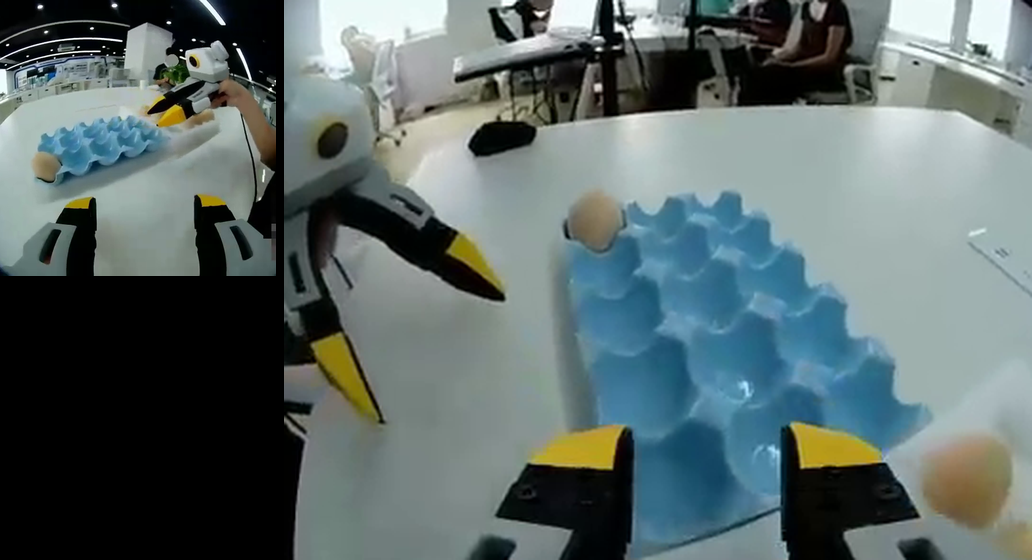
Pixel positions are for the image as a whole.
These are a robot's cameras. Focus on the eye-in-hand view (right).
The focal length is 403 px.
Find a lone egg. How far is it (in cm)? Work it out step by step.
Pixel: (594, 222)
Endpoints: (580, 243), (612, 197)
Size in the image = √((612 − 580)² + (243 − 197)²) = 56 px
Physical size ≈ 3.9 cm
Distance from the camera = focal length × physical size ÷ size in the image = 403 × 3.9 ÷ 56 = 28.1 cm
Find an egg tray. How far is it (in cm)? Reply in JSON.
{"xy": [718, 332], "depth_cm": 20.3}
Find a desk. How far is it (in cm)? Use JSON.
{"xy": [852, 180], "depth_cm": 44.0}
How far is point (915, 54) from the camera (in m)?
2.623
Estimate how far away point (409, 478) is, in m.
0.132
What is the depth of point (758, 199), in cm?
38.5
